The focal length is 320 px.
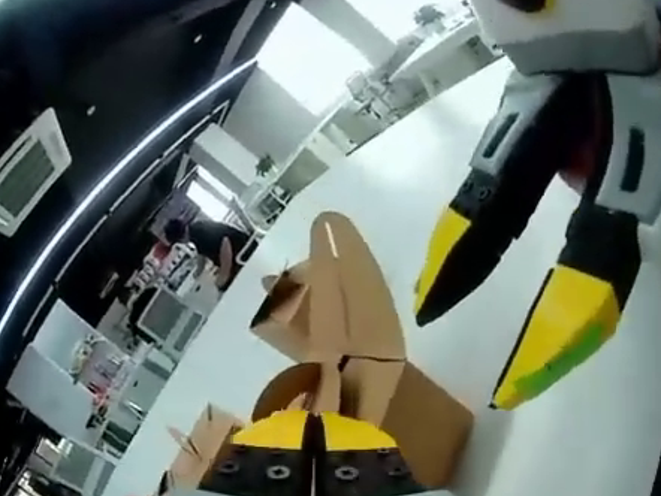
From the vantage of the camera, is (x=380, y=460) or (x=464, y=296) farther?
(x=464, y=296)

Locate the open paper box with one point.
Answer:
(379, 401)

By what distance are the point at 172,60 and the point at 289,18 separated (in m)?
1.927

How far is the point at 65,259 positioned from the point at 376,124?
189.65 inches

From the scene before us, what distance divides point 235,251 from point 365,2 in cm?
356.0

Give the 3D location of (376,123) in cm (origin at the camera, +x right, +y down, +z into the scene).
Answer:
(64.5, -171.1, 407.7)

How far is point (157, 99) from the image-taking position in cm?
309.0

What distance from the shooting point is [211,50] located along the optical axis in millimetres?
3344

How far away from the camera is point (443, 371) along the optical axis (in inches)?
8.59

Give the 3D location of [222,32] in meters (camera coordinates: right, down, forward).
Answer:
(-1.299, -2.797, 3.169)

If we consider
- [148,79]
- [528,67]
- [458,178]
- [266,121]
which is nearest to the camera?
[528,67]

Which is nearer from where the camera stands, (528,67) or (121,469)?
(528,67)

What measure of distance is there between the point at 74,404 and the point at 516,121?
5.088 metres

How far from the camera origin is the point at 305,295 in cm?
30.5

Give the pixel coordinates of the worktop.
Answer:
(580, 453)

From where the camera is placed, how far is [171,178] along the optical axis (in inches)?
198.69

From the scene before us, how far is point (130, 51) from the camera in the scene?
77.69 inches

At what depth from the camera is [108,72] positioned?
190.5 centimetres

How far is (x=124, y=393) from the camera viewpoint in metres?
2.280
